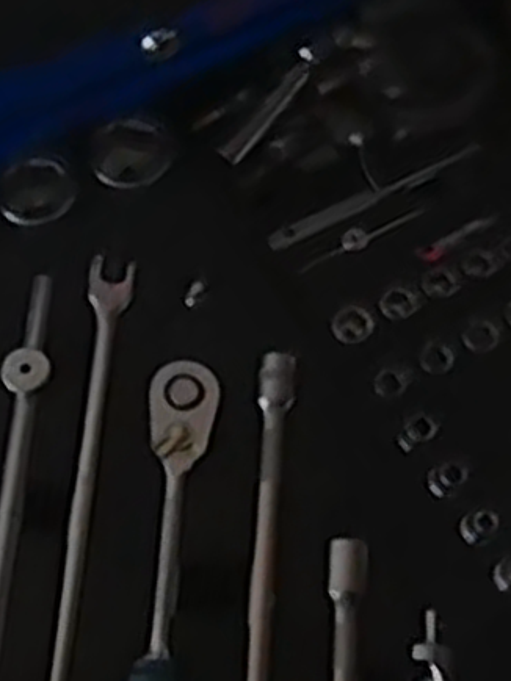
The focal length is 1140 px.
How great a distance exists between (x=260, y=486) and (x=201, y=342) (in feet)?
0.250

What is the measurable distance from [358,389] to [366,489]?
4.8 cm

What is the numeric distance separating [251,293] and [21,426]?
0.129 metres

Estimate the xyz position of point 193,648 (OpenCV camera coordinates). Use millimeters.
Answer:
(-27, 133, 487)

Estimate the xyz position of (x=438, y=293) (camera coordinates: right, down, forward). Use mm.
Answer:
(89, -23, 567)

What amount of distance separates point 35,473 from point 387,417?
0.541ft

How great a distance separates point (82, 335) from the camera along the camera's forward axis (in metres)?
0.545

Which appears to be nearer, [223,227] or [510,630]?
[510,630]

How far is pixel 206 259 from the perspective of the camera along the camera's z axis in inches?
22.20

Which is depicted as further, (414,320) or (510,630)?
(414,320)

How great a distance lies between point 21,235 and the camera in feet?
1.843

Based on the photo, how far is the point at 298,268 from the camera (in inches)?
22.39

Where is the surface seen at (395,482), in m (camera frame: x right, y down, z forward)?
(0.064, 0.065, 0.525)

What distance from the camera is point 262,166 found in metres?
0.583

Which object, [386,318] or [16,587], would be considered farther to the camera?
[386,318]

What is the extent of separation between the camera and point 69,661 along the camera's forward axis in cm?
48.2

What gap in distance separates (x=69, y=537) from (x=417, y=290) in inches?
8.20

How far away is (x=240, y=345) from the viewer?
1.802 feet

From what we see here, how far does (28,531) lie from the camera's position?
503 mm

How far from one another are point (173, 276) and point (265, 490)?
0.383 feet

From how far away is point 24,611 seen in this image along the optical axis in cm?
48.9
